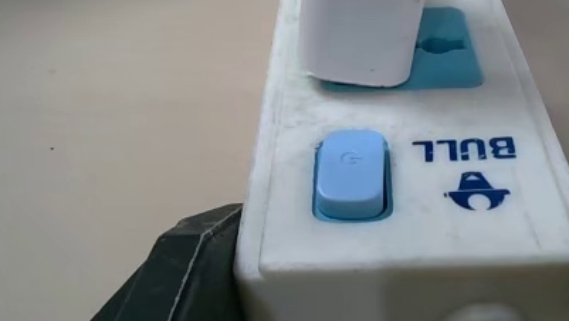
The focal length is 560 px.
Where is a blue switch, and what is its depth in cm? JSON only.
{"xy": [351, 169], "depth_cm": 8.7}
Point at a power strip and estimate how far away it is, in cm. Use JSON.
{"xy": [477, 242], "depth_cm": 8.1}
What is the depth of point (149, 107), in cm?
15.2
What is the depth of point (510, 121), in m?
0.10
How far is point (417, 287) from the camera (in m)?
0.08
